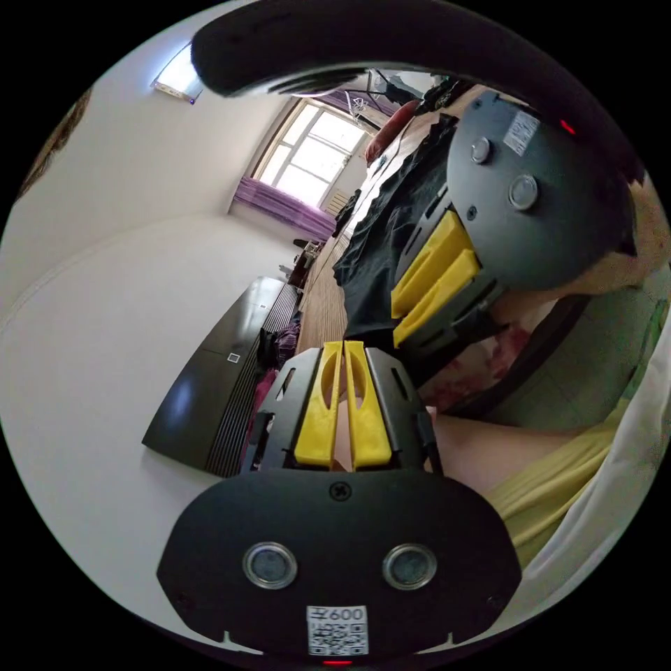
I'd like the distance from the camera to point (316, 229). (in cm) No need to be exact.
Around 390 cm.
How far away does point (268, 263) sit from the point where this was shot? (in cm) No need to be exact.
That's 280 cm.
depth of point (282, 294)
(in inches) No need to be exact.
Roughly 87 in.
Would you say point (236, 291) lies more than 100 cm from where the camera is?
Yep.
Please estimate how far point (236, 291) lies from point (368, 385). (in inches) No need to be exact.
Somewhere around 86 in.
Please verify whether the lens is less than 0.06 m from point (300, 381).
Nope.
